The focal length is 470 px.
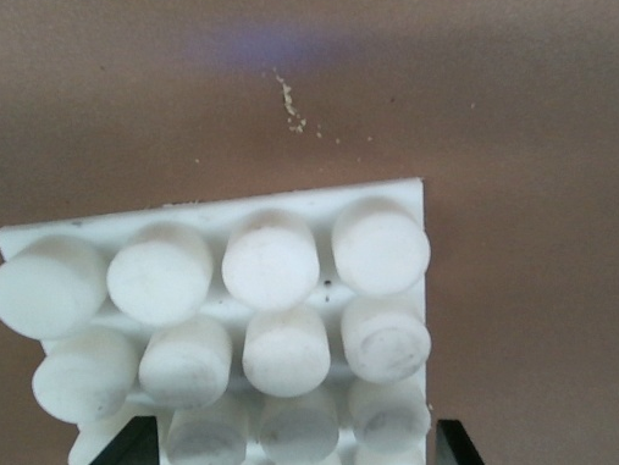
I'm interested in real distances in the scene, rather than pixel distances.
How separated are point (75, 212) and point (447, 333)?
5.22 inches

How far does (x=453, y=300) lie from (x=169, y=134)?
10.9 cm

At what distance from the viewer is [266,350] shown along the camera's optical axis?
147 mm

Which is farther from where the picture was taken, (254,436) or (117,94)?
(254,436)

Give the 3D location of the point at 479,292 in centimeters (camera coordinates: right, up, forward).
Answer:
(6.1, -2.1, 16.5)

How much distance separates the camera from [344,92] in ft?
0.454

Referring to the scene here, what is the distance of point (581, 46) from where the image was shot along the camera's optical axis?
13.7 cm

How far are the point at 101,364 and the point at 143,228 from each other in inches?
1.76

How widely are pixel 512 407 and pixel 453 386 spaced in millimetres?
29

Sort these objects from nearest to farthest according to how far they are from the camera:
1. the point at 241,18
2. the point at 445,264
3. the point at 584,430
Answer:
the point at 241,18 < the point at 445,264 < the point at 584,430

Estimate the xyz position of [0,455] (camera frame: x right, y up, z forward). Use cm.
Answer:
(-11.7, -8.5, 17.9)

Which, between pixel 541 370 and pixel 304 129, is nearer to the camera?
pixel 304 129

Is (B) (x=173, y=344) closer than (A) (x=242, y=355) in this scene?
Yes

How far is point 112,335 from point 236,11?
0.348 ft

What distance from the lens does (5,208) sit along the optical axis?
14.6cm

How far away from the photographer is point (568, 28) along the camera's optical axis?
0.443 ft

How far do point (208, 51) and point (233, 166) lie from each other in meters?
0.032

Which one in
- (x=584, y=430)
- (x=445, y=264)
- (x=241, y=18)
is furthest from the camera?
(x=584, y=430)

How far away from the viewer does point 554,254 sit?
0.161 meters

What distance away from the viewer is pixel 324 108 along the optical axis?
0.140m

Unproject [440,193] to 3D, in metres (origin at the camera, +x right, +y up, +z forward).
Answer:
(0.042, 0.013, 0.151)

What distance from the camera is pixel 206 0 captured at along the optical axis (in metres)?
0.128

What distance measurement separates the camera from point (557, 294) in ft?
0.548
